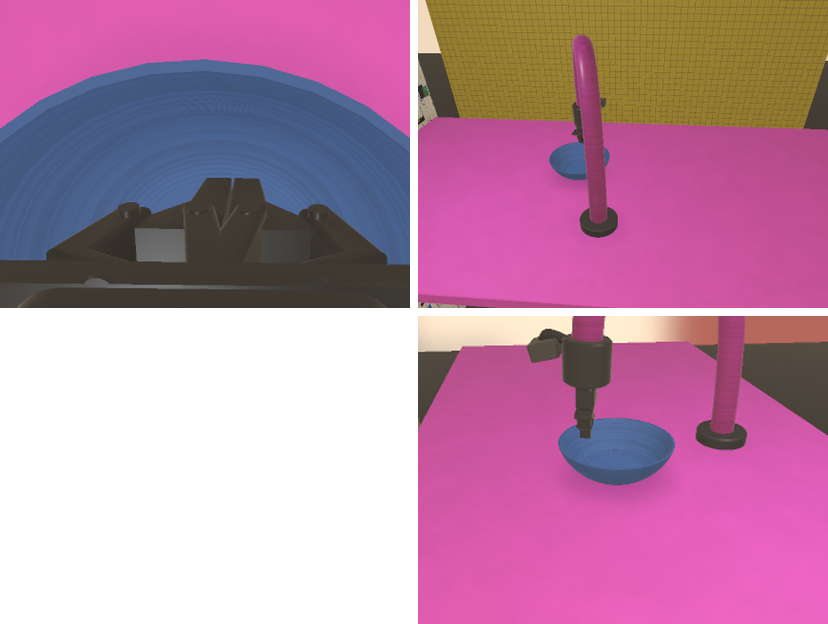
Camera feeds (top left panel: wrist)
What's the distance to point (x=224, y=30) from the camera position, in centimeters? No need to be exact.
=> around 16 cm
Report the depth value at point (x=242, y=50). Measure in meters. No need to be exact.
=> around 0.16 m
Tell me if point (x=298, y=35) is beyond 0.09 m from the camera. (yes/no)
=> yes
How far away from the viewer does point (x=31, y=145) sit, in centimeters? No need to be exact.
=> around 14 cm
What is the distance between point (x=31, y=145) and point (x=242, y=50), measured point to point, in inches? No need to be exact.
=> around 3 in
